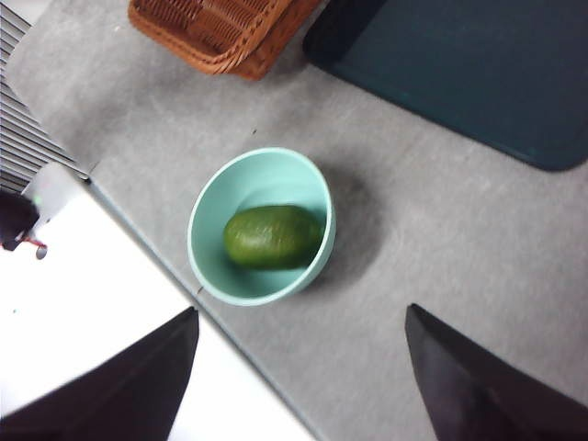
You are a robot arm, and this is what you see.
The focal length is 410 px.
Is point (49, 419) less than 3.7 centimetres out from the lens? no
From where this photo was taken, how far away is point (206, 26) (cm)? ~46.9 centimetres
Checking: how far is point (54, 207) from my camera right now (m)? ~0.485 metres
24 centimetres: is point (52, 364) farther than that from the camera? yes
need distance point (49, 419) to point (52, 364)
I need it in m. ~0.416 metres
